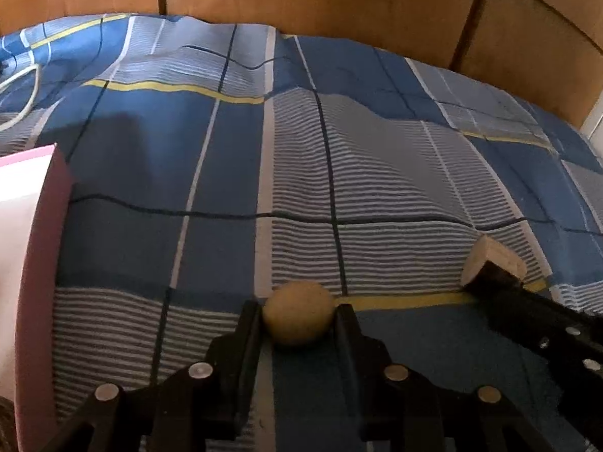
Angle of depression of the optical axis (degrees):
52
